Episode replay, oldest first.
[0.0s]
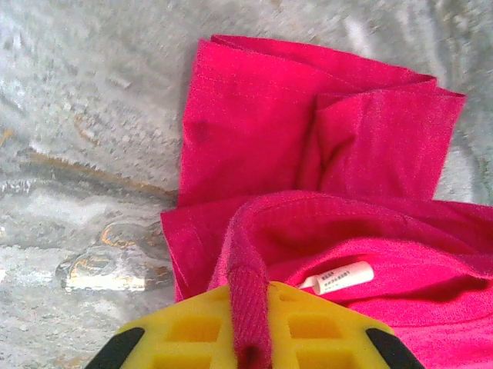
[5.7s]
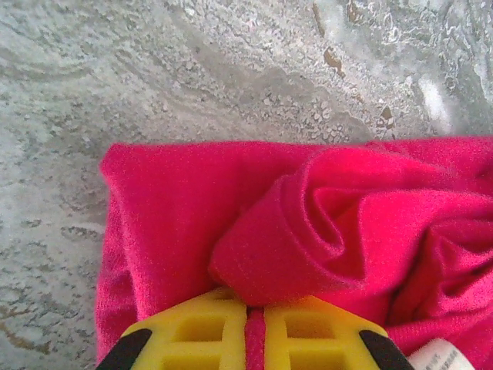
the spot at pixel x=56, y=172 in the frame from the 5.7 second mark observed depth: 7.1 cm
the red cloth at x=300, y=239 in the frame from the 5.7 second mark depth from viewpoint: 6.6 cm
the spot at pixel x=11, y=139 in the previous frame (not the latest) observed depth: 13.3 cm
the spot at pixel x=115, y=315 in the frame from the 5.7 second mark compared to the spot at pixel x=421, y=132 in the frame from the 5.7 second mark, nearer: the spot at pixel x=115, y=315 in the frame from the 5.7 second mark
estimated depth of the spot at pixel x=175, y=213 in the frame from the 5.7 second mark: 7.5 cm
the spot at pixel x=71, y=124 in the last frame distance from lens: 7.2 cm
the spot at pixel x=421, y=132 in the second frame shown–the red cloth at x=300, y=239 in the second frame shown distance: 10.0 cm
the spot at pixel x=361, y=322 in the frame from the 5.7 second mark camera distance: 6.6 cm
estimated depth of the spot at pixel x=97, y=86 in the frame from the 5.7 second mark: 7.3 cm
